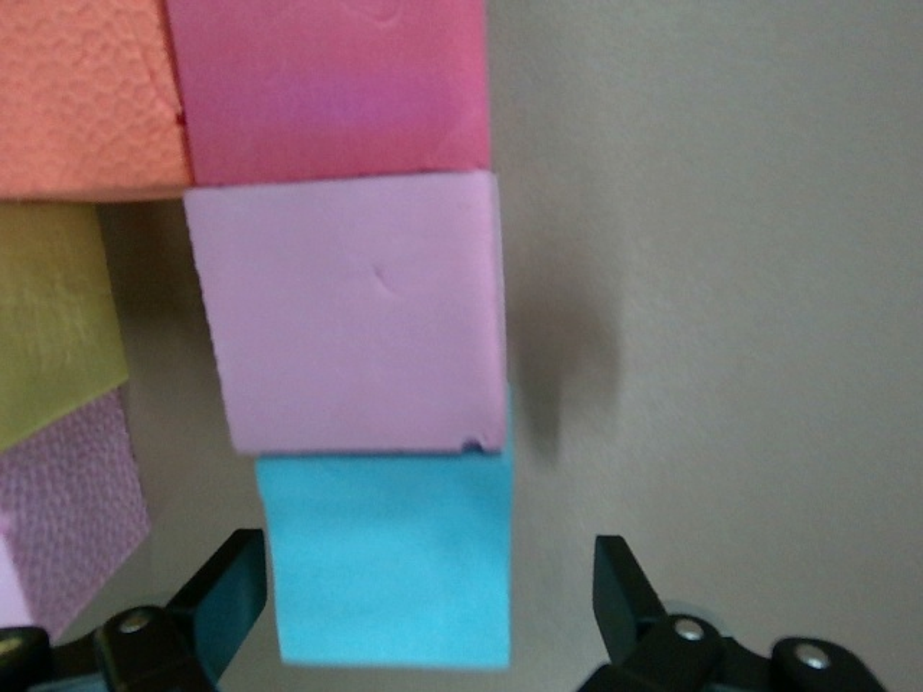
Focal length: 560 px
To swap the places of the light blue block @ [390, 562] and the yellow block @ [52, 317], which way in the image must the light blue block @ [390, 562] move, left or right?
left
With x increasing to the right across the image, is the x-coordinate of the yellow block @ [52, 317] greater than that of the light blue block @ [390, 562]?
no
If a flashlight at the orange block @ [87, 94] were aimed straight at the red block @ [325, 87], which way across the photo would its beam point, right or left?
right
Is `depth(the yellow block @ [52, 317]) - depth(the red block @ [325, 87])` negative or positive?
positive
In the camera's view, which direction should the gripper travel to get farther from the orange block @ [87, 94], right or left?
right
